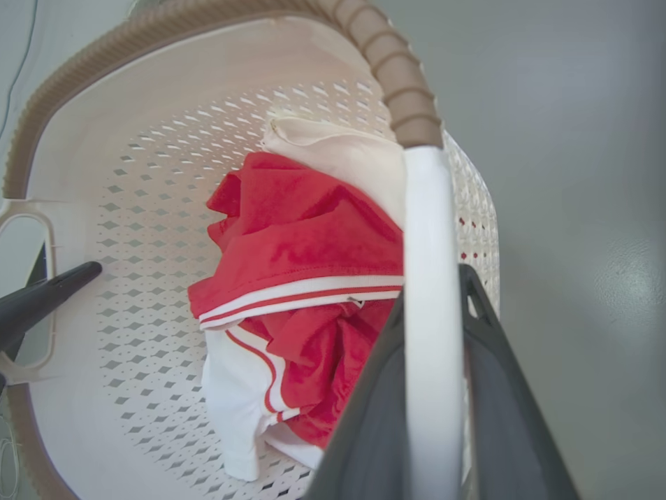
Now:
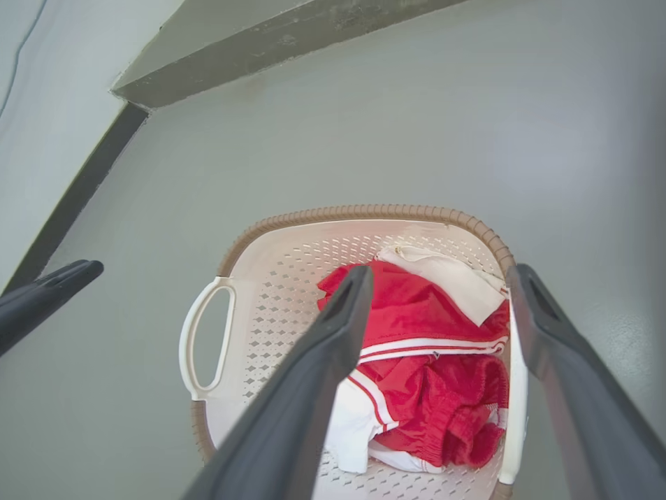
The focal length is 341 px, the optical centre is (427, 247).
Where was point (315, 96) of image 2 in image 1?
out of view
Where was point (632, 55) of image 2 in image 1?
out of view
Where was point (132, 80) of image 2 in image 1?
out of view
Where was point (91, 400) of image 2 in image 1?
hidden
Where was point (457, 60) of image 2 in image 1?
out of view
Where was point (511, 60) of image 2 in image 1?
out of view
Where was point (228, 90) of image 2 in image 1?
out of view
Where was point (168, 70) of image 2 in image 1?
out of view
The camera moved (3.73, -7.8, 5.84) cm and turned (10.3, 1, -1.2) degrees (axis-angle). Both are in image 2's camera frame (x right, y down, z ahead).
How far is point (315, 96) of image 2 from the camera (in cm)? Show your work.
Same point in image 1: out of view, so can't triangulate
Depth by eye ≈ 57.9 cm
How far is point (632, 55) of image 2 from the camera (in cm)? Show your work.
Same point in image 1: out of view, so can't triangulate
Depth by eye ≈ 37.3 cm
